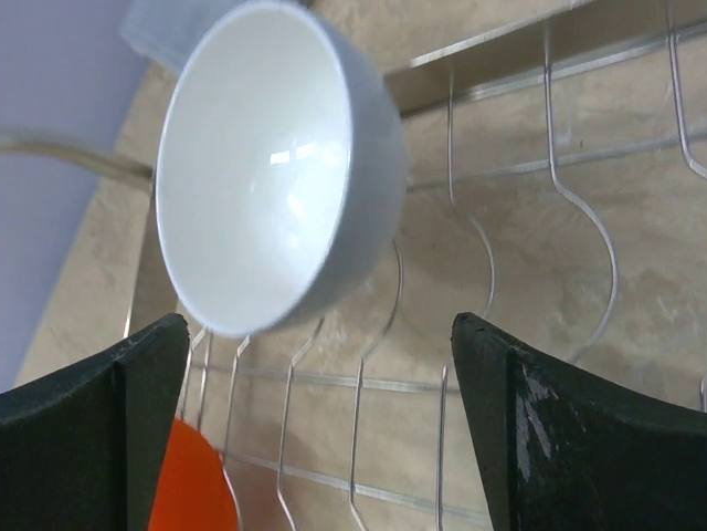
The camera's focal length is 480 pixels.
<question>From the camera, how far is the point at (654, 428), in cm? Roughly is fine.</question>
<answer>around 7 centimeters</answer>
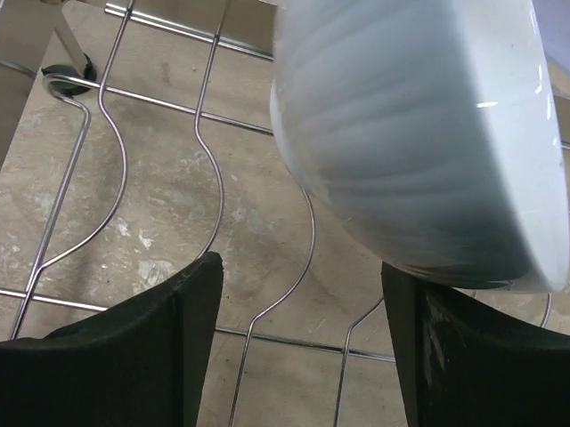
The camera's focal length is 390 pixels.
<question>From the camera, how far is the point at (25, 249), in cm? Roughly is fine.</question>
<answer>around 18 centimeters</answer>
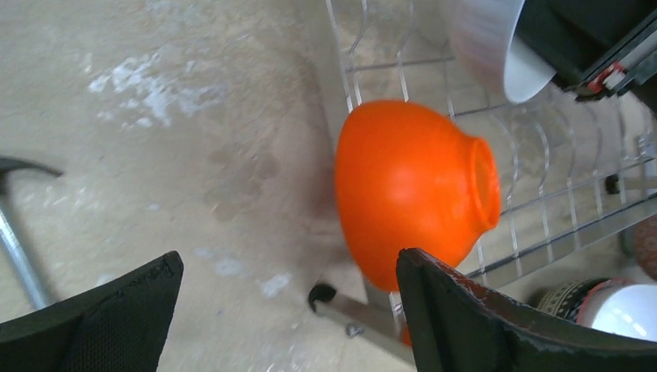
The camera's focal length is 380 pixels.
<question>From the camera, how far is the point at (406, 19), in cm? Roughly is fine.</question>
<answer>around 32 centimeters</answer>
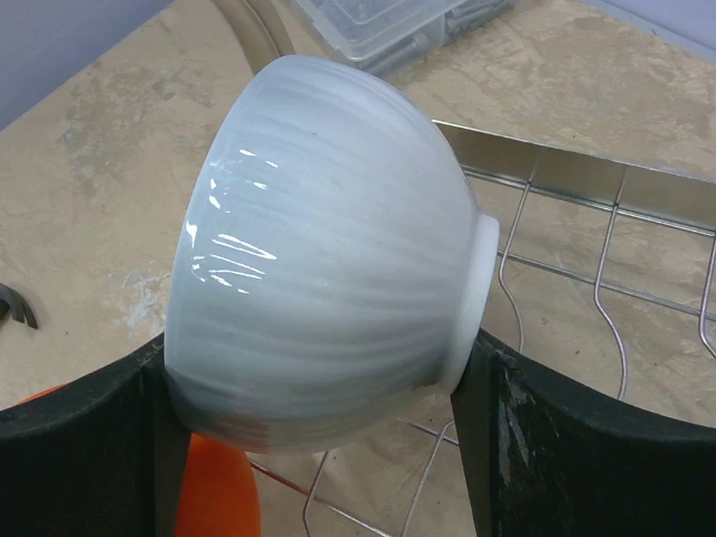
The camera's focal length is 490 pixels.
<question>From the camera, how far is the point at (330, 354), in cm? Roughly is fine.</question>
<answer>around 9 centimeters</answer>
